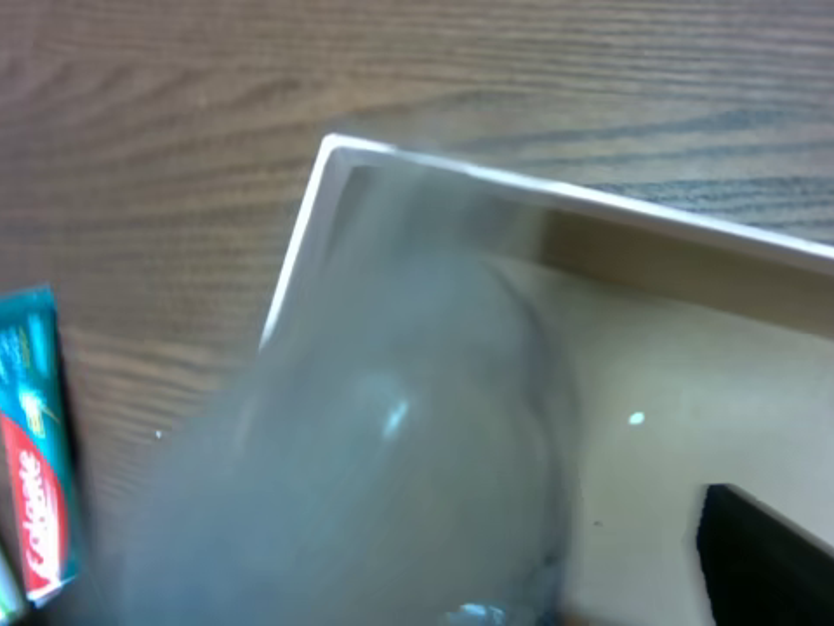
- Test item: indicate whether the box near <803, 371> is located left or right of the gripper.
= right
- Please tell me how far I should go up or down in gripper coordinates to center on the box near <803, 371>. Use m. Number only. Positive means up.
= -0.026
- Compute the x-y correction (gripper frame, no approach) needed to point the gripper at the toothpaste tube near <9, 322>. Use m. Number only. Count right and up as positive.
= [-0.197, -0.032]
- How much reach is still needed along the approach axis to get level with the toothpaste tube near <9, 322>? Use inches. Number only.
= 5.5
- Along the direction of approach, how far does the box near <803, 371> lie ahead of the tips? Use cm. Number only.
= 9.2
